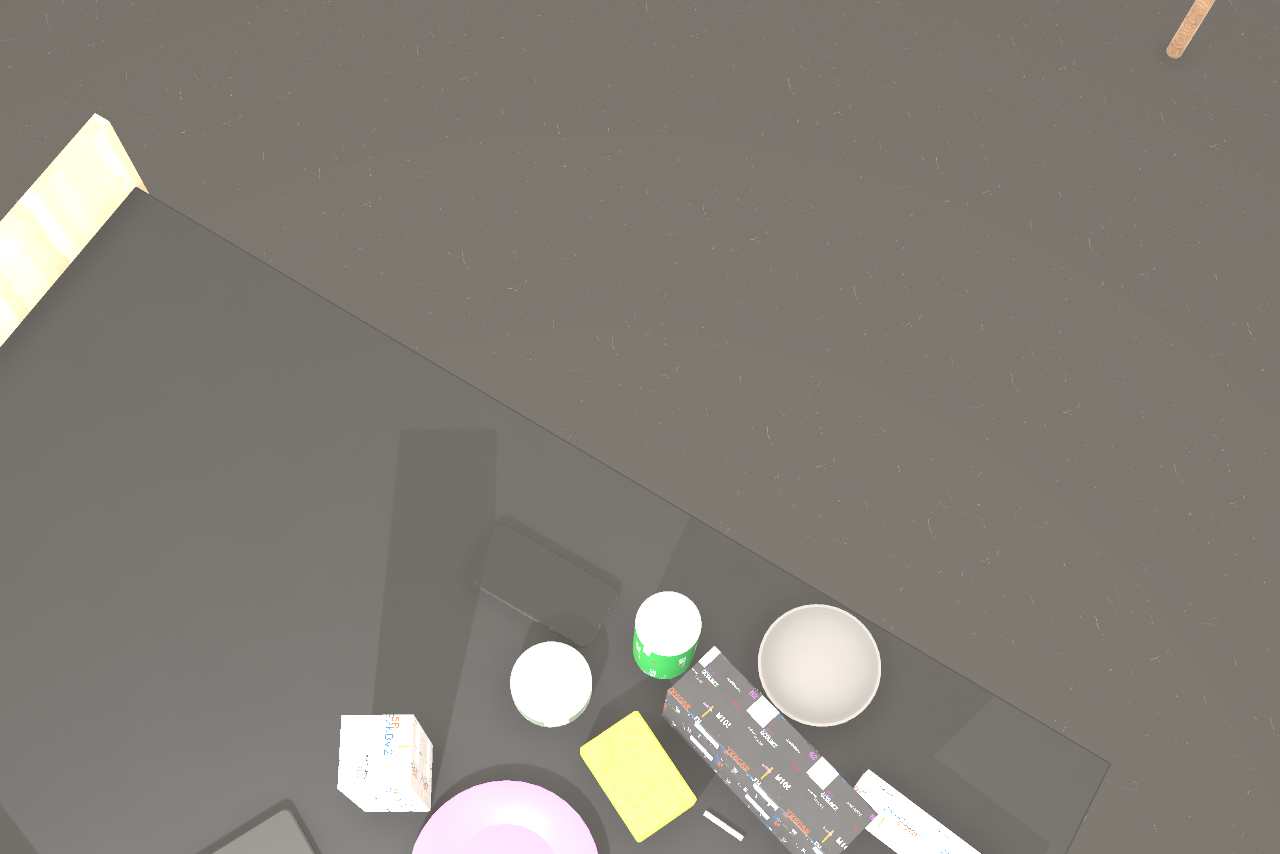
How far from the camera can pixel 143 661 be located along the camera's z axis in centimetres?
162.1

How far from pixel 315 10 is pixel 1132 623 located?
1729mm

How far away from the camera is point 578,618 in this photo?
164.1cm

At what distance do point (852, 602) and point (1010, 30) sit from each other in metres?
1.102

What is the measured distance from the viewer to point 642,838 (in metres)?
1.536

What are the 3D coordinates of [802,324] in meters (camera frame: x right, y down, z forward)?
(0.268, -0.169, 2.531)

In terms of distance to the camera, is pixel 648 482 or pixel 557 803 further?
pixel 648 482

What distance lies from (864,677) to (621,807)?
29.2 centimetres

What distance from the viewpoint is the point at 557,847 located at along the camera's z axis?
1559 millimetres

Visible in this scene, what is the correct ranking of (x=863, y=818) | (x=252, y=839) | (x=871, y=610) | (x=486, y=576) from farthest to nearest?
(x=871, y=610) > (x=486, y=576) > (x=252, y=839) > (x=863, y=818)

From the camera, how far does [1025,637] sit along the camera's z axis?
2355 millimetres

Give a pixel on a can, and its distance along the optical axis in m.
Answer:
(666, 634), 1.522 m

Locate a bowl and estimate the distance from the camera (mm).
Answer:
(819, 665), 1635 mm

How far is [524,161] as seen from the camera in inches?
103.36

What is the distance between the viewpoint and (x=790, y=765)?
57.41 inches

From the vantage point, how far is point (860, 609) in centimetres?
236.4

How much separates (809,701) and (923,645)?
2.526ft

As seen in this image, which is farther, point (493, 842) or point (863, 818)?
point (493, 842)

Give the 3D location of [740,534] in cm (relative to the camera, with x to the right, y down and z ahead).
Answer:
(15.7, 16.8, 240.1)
